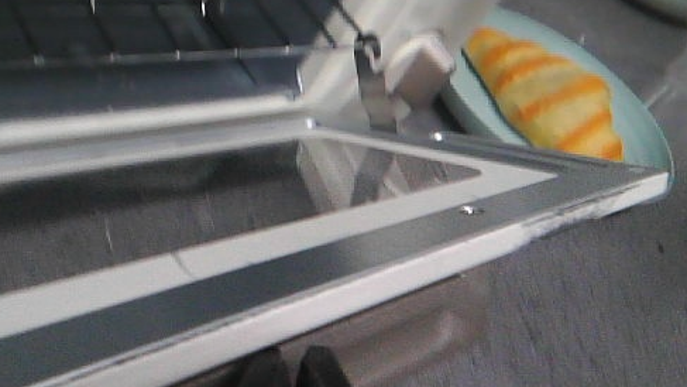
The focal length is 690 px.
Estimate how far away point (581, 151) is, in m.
0.45
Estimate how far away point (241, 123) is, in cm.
32.0
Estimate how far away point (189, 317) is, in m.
0.11
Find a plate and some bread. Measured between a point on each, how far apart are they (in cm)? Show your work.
Plate: pixel (646, 147), depth ≈ 52.2 cm
Bread: pixel (545, 95), depth ≈ 46.0 cm
Gap in the image plane ≈ 10.2 cm
Depth gap = 52.2 − 46.0 = 6.2 cm
Distance = √(gap in the image plane² + depth gap²) = √(10.2² + 6.2²) = 11.9 cm
